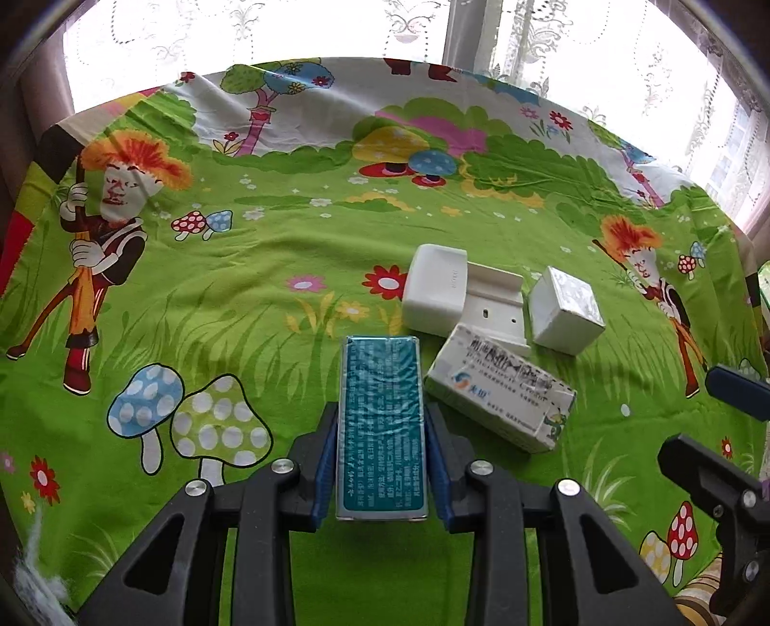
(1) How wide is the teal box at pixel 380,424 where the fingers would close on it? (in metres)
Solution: About 0.030 metres
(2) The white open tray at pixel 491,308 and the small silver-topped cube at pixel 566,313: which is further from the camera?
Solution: The white open tray
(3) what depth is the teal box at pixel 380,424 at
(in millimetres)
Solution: About 99 millimetres
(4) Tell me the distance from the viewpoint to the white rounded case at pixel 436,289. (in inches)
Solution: About 6.5 inches
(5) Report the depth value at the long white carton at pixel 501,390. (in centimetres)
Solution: About 12.7 centimetres
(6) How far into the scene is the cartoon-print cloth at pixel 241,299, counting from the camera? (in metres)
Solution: About 0.178 metres
